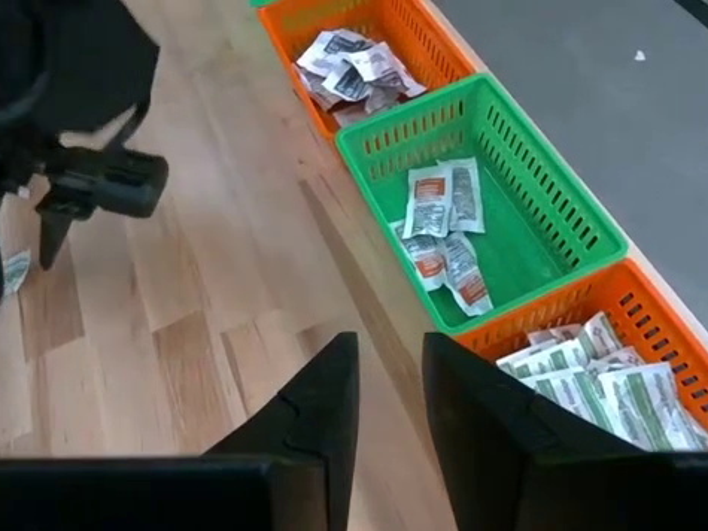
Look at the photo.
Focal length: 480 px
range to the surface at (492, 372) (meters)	0.083
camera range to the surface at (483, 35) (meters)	1.593
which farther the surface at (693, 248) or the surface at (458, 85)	surface at (693, 248)
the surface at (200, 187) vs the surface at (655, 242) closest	surface at (200, 187)
